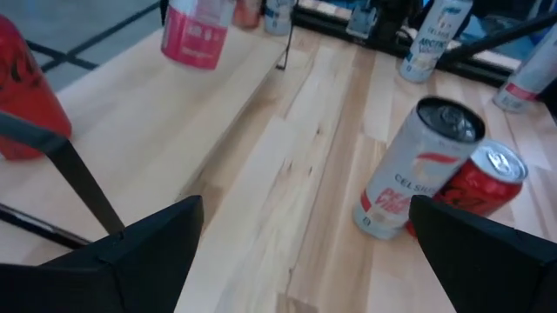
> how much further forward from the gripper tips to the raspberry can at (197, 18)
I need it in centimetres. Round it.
The raspberry can at (197, 18): 22cm.
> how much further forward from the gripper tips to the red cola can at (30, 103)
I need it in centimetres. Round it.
The red cola can at (30, 103): 13cm.
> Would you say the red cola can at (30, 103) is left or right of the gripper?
That's left.
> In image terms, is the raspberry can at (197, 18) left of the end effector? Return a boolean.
True
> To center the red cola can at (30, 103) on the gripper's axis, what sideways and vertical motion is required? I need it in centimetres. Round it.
Go 22cm to the left and 2cm up.
